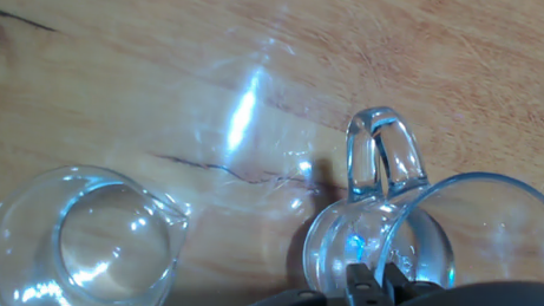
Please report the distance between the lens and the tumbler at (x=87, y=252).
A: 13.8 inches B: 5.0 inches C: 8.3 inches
A

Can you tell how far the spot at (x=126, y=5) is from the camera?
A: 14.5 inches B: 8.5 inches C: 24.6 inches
A

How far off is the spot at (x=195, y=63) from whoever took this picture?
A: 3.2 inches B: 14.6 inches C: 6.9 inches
B

